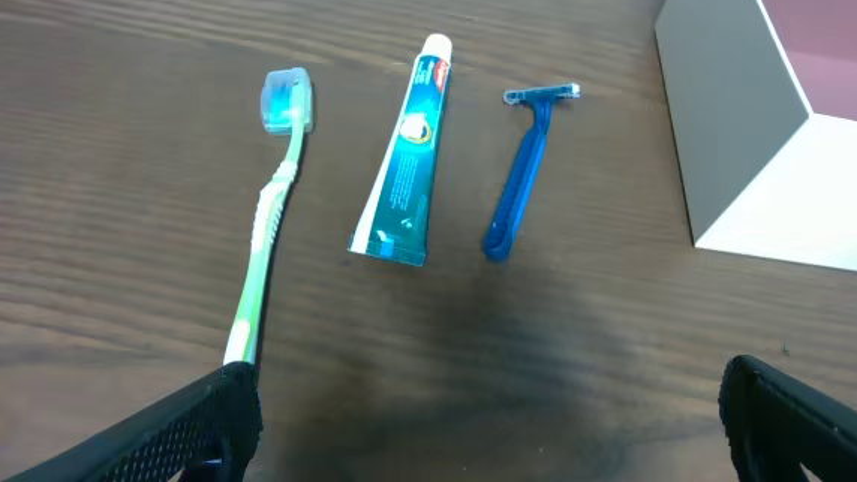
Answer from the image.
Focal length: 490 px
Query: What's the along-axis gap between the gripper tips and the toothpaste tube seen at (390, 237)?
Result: Approx. 12.1 cm.
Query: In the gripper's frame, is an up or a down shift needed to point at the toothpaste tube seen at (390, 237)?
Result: It's down in the gripper's frame.
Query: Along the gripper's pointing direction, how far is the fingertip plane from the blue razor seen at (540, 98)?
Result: Roughly 21.6 cm ahead of the tips.
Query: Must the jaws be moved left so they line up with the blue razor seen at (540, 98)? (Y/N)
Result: N
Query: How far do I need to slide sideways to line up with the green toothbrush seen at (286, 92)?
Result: 10.2 cm left, more or less.
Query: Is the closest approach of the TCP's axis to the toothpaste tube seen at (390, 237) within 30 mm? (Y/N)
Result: N
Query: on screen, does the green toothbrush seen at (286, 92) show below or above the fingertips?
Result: The green toothbrush seen at (286, 92) appears above the fingertips in the photo.
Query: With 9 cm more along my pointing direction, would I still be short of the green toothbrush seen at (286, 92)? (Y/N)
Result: Y
